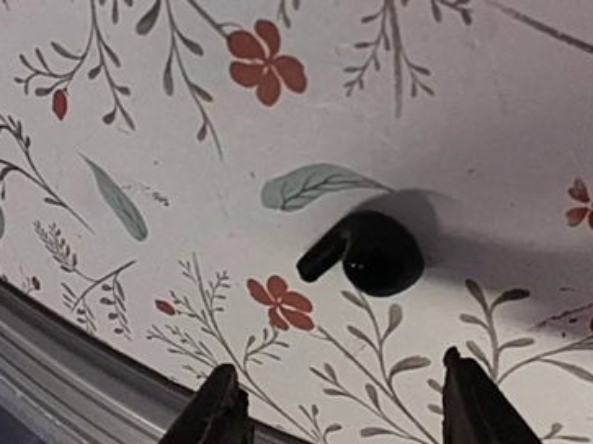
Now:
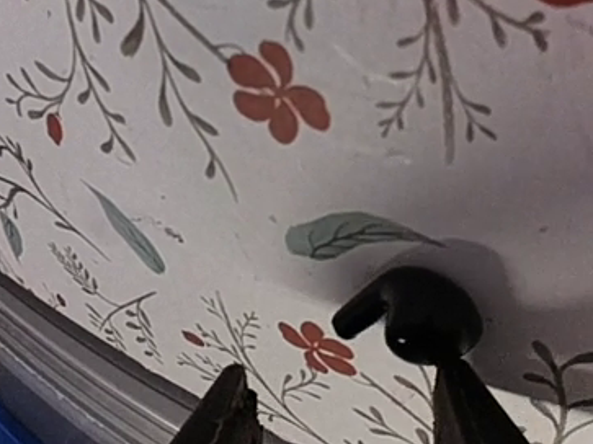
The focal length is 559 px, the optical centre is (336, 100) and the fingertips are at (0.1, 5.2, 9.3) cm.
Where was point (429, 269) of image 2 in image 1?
[380, 212]
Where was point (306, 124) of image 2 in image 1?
[287, 88]
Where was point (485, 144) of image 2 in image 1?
[426, 99]
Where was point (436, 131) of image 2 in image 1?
[389, 90]
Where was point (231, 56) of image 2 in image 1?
[231, 32]
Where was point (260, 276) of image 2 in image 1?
[235, 233]
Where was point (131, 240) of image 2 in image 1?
[118, 209]
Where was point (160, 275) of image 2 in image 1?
[142, 242]
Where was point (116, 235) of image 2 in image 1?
[105, 205]
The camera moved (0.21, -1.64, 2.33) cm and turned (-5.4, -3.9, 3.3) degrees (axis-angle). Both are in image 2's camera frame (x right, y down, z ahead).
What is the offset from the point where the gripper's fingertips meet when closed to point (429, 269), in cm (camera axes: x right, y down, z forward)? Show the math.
Same point in image 1: (380, 212)
Lens distortion: small
With the camera's turn undone = (380, 212) rotated by (5.4, 3.9, -3.3) degrees = (423, 155)
Disparity in y = 155 - 269 = -114 px
Pixels from centre = 155 - 100 = 55 px
Depth = (focal length × move down - pixels from centre × move ahead) / disparity = (559 × (-1.64) - 55 × 2.33) / (-114) = (-916.76 - 128.15) / (-114) = -1044.91 / (-114) = 9.2 cm
Right of the camera ≈ 1.6 cm
Down from the camera ≈ 2.9 cm
Offset = (right, down, depth) - fingertips = (1.6, 2.9, 9.2) - (0.1, 5.2, 9.3) = (1.5, -2.3, -0.1) cm
Between the fingers? no
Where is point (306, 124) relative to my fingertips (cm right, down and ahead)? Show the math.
Same point in image 1: (287, 88)
Lens distortion: small
With the camera's turn undone = (287, 88) rotated by (5.4, 3.9, -3.3) degrees = (323, 37)
Disparity in y = 37 - 124 = -87 px
Pixels from centre = 37 - 100 = -63 px
Depth = (focal length × move down - pixels from centre × move ahead) / disparity = (559 × (-1.64) - (-63) × 2.33) / (-87) = (-916.76 - (-146.79)) / (-87) = -769.97 / (-87) = 8.9 cm
Right of the camera = (x - centre x) × depth / focal length = (306 - 336) × 8.9 / 559 = -0.5 cm
Down from the camera = (y - centre y) × depth / focal length = (124 - 100) × 8.9 / 559 = 0.4 cm
Offset = (right, down, depth) - fingertips = (-0.5, 0.4, 8.9) - (0.1, 5.2, 9.3) = (-0.6, -4.8, -0.4) cm
Between the fingers? no
